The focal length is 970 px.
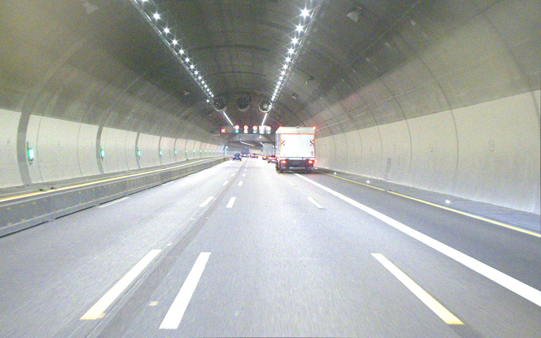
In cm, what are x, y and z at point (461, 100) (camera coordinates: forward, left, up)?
(3281, -654, 218)

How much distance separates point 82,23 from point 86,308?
2884 centimetres

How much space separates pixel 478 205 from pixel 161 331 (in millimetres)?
19317

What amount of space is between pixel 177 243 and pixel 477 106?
17.4 metres

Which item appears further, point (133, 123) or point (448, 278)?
point (133, 123)

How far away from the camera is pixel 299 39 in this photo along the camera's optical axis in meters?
52.5

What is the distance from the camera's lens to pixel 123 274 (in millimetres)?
11816

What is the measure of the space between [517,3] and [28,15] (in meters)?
16.3

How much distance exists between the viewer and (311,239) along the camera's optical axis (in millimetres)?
16586

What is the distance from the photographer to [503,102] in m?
27.4

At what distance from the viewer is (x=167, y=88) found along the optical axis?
7278 centimetres

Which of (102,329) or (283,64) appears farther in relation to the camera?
(283,64)

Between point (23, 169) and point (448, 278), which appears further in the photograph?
point (23, 169)

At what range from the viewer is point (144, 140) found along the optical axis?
79162 millimetres

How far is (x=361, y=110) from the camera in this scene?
6146 centimetres

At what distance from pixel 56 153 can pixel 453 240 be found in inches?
1244

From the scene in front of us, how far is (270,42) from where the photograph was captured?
188ft

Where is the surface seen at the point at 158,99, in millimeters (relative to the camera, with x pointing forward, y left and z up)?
(73839, 8448, 5016)

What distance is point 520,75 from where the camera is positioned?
24.7m

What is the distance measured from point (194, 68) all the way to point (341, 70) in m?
17.7

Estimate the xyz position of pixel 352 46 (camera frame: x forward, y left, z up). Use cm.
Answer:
(4445, -388, 543)

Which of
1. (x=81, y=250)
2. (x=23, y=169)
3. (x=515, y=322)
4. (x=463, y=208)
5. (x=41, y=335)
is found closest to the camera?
(x=41, y=335)

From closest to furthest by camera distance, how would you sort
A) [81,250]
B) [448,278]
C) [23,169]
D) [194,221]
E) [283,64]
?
1. [448,278]
2. [81,250]
3. [194,221]
4. [23,169]
5. [283,64]
